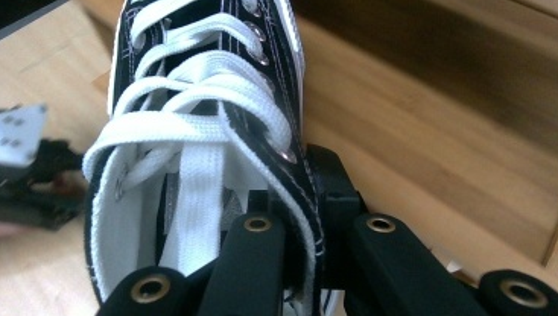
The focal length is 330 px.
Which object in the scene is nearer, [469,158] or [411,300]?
[411,300]

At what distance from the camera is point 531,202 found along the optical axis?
171 millimetres

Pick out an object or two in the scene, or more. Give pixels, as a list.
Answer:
- sneaker (196,119)

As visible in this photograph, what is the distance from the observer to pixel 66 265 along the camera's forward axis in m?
0.32

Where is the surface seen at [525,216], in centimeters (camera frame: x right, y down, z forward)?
(12.2, 2.9, 16.7)

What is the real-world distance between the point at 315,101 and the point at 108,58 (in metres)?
0.38

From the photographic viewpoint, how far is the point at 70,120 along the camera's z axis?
1.329 ft

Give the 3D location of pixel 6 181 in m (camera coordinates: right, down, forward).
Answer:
(-0.225, 0.020, 0.263)

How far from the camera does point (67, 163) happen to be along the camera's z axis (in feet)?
1.08

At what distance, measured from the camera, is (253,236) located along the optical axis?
0.229 ft

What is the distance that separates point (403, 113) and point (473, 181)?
0.05m

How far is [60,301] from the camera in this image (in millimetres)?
307

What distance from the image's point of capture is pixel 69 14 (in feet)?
1.64

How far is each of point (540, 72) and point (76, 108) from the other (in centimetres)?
47.2

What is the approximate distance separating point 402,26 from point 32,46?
50.8 centimetres

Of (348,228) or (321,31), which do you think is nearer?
(348,228)

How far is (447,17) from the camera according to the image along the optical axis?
0.24 meters

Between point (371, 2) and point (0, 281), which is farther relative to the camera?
point (0, 281)
